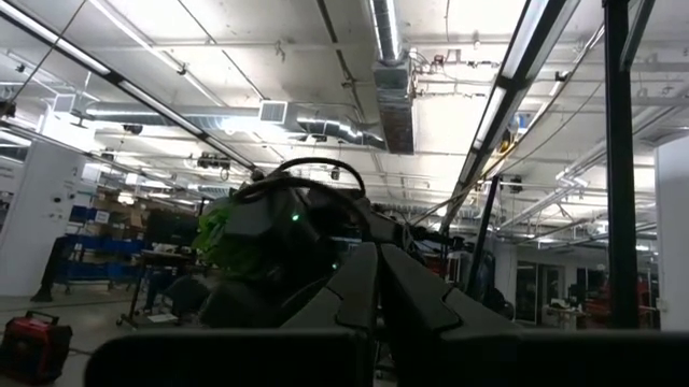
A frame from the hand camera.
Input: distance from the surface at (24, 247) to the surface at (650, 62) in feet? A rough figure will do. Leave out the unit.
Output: 22
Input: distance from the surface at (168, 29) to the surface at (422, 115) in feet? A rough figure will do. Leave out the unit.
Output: 9
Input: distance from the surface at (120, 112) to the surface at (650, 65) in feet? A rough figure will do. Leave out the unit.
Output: 18
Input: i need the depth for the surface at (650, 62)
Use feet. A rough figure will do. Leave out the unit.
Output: 9
